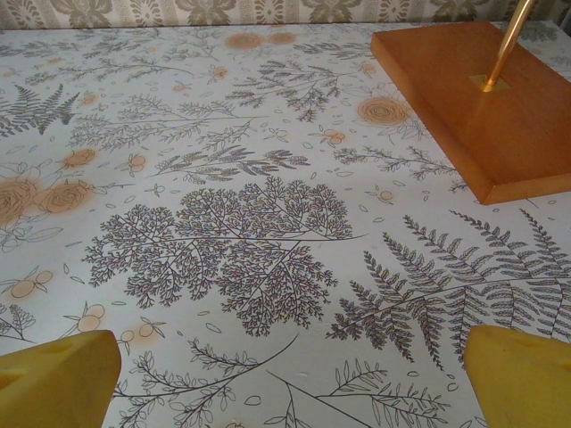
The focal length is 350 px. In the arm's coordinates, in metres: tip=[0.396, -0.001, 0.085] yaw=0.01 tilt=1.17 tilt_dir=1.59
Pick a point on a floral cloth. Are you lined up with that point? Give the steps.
Floral cloth: at (230, 198)
Spot straight below the gripper: (296, 410)
Error right in the picture ≈ -0.039 m
Error up in the picture ≈ 0.122 m
Picture right, in the arm's axes = (cos(yaw), sin(yaw)) = (cos(0.01), sin(0.01)) = (1.000, 0.010)
Picture up, in the arm's axes = (-sin(yaw), cos(yaw)) = (-0.010, 1.000)
Move = error right × picture right + error up × picture up = -0.039 × (1.000, 0.010) + 0.122 × (-0.010, 1.000) = (-0.040, 0.122) m
New position = tip + move = (0.396, -0.001) + (-0.040, 0.122) = (0.356, 0.121) m
Length of the move = √((-0.040)² + 0.122²) = 0.128 m
Lined up (within 0.02 m)? 0.128 ≥ 0.02, so no
